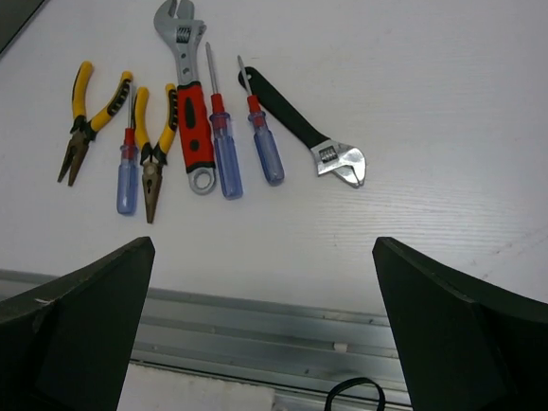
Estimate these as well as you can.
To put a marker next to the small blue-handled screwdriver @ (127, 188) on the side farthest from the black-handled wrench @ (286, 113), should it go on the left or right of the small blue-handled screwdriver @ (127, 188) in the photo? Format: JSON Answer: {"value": "left"}
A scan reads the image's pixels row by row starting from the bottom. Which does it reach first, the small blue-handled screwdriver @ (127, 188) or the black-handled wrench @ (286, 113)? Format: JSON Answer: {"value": "the small blue-handled screwdriver"}
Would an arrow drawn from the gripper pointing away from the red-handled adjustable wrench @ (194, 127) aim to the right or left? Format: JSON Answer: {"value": "right"}
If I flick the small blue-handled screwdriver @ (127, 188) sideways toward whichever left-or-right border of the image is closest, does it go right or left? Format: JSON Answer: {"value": "left"}
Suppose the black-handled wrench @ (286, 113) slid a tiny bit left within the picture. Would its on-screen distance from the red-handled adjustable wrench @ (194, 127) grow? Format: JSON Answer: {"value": "no"}
